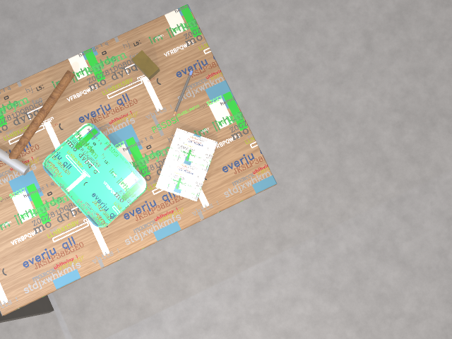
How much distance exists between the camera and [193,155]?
2.065 metres

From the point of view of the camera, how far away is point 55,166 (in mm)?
2066

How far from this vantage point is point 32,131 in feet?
6.759

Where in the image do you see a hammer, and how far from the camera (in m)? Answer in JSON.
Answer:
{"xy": [34, 126], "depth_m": 2.060}

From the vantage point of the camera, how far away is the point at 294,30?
2.830m

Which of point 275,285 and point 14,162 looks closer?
point 14,162

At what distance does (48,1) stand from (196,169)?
1175 millimetres

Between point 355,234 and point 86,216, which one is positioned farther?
point 355,234

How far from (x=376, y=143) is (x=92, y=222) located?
3.976ft

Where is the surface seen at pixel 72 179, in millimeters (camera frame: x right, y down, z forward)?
(-428, 29, 2061)

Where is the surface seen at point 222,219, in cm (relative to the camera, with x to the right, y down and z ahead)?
(-1.4, 18.6, 272.2)

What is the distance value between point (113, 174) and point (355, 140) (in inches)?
42.26

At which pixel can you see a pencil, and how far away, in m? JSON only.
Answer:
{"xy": [183, 92], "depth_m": 2.096}

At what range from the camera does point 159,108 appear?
6.875 feet

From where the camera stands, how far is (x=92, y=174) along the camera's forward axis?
206.3 centimetres

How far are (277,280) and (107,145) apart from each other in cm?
93.3

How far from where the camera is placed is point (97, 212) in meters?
2.048

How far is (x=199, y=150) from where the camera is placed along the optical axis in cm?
206.7
